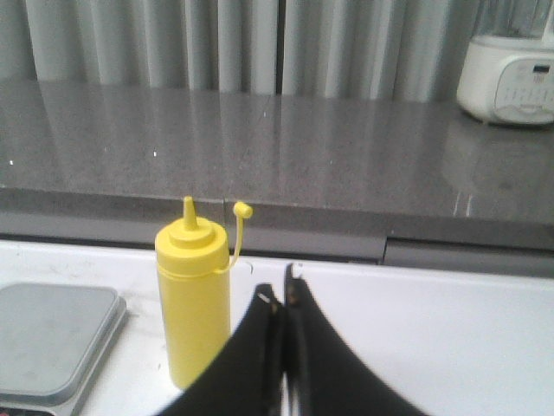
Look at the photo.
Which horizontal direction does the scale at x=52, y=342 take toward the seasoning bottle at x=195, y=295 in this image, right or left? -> right
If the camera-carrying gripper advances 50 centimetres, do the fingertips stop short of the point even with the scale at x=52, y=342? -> No.
